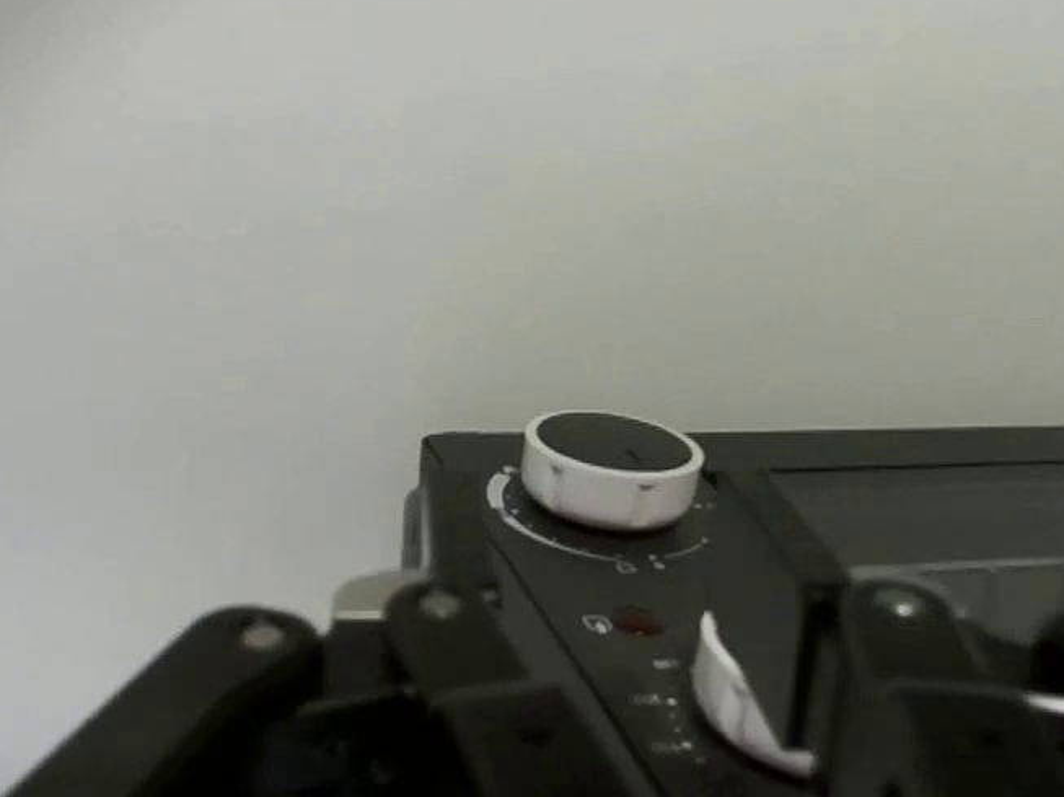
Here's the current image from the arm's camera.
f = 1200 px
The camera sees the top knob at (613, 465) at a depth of 26.4 centimetres.
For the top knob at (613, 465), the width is 3.9 centimetres.
